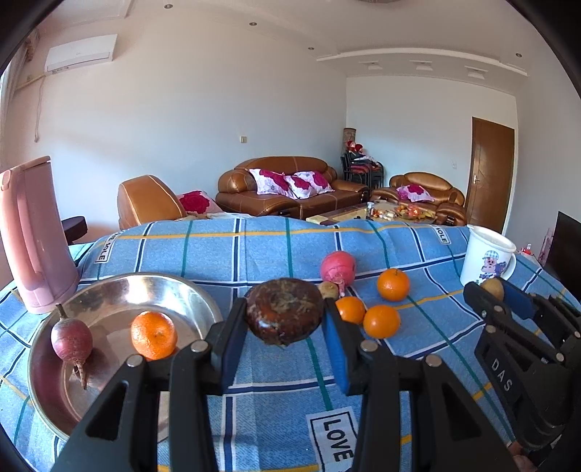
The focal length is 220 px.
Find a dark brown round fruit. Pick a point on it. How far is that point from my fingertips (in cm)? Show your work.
Where the fingertips would meet: at (283, 306), depth ≈ 13.1 cm
Dark brown round fruit: at (285, 310), depth ≈ 10.1 cm
Ahead = object depth − fingertip depth = 10.1 − 13.1 = -3.0 cm
Right of the fingertips ≈ 0.1 cm
Down from the fingertips ≈ -0.6 cm
Distance = √(ahead² + right² + down²) = √((-3.0)² + 0.1² + (-0.6)²) = 3.1 cm
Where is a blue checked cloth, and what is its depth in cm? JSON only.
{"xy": [279, 386], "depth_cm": 16.2}
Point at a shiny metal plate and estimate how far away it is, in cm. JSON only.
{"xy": [109, 304], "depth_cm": 22.0}
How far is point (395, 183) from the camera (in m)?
3.393
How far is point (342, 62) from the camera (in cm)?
290.5
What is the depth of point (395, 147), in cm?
347.2
